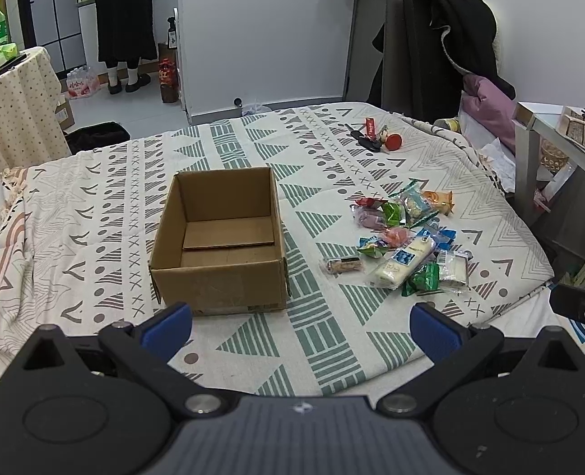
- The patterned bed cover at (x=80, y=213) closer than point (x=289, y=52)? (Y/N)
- Y
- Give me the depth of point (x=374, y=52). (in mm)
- Roughly 1517 mm from the viewpoint.
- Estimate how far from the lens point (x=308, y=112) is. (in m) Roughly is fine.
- Estimated at 0.86 m.
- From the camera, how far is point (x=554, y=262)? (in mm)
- Point (x=554, y=262) sits about 670 mm away.
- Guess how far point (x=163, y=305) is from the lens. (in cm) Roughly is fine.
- 43 cm, roughly.
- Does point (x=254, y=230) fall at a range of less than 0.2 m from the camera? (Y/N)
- N
